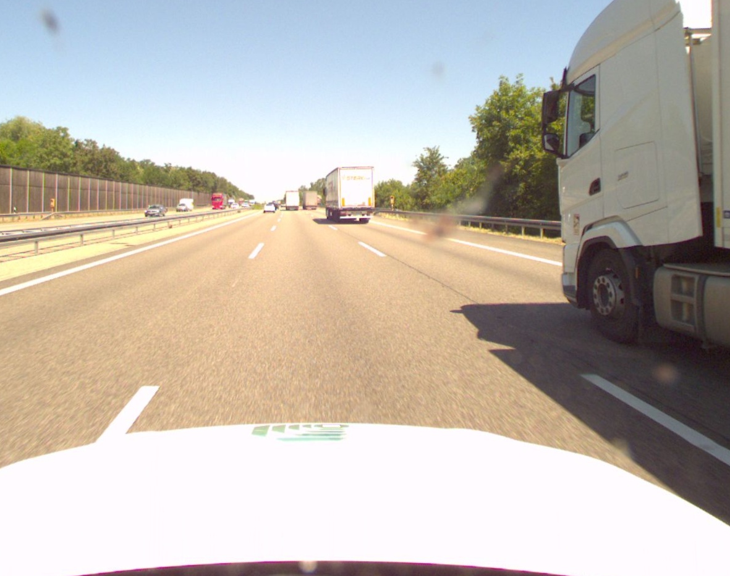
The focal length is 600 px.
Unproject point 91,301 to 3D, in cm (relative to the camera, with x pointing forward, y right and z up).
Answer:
(908, -433, -23)

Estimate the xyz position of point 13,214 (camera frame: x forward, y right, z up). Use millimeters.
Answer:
(51356, -32582, 6494)

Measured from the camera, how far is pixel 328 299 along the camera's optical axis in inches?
369

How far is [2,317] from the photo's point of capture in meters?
7.79

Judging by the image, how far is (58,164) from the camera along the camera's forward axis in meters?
67.4

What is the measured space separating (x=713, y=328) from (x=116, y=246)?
1952 centimetres

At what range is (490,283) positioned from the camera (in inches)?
451

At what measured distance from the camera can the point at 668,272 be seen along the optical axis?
583cm

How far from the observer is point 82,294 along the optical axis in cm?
984

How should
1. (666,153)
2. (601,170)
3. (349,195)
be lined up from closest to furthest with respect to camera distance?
1. (666,153)
2. (601,170)
3. (349,195)

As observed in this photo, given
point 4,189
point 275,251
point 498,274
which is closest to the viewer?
point 498,274

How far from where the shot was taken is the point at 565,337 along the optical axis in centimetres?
701

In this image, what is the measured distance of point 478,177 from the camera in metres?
45.8

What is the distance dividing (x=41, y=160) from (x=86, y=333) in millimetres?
71612

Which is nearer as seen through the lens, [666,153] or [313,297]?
[666,153]

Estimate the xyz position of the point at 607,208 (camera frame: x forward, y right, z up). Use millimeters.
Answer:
(6829, 2575, 885)

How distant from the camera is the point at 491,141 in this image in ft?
123

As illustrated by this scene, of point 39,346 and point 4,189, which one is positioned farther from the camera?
point 4,189

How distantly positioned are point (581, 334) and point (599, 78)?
2.78 metres

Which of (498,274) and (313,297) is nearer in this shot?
(313,297)

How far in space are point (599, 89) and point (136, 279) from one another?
8984 millimetres

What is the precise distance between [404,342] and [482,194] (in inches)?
1452

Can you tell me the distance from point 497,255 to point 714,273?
12.0 meters
